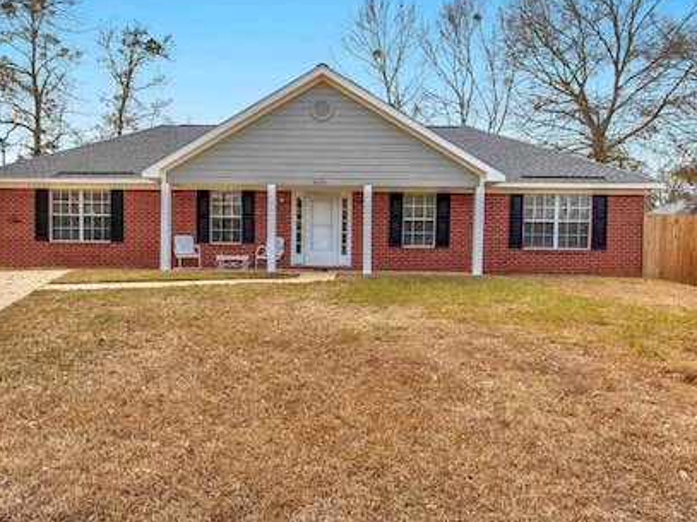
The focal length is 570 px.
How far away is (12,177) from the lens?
14.5 metres

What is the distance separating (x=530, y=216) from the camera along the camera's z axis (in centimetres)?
1554

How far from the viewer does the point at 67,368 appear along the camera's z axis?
5.36m

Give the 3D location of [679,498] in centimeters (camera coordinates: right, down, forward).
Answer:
(187, 136, 336)

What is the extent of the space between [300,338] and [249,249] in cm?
891

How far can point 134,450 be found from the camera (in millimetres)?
3692

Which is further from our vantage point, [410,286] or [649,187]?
[649,187]

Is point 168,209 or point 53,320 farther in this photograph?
point 168,209

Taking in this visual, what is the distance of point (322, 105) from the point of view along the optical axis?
13.8m

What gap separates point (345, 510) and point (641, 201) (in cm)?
1489

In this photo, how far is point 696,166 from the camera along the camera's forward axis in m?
26.2

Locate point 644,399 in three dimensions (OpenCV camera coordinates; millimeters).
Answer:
(2485, 1171, 4955)

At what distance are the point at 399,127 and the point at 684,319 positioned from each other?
7626 millimetres

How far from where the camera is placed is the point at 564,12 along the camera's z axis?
25398 mm

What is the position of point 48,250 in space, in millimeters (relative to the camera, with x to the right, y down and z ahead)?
(-8220, -280, 15038)

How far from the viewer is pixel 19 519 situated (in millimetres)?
2865

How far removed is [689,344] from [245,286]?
6.91 meters

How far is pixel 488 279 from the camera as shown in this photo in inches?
499

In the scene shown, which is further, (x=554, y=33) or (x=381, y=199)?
(x=554, y=33)

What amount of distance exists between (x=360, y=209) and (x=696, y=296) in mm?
7915

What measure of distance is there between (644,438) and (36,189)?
15.3 meters

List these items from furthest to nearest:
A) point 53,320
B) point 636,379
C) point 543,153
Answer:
point 543,153 → point 53,320 → point 636,379

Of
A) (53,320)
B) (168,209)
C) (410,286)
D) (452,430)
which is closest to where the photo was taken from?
(452,430)
